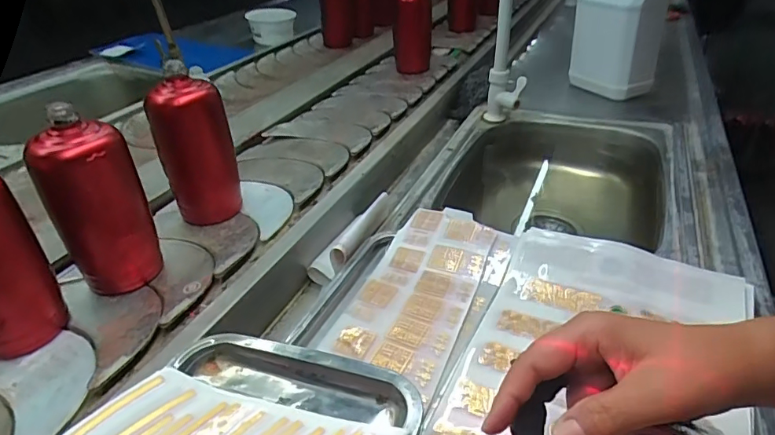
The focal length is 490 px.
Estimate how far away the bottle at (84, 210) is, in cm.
48.1
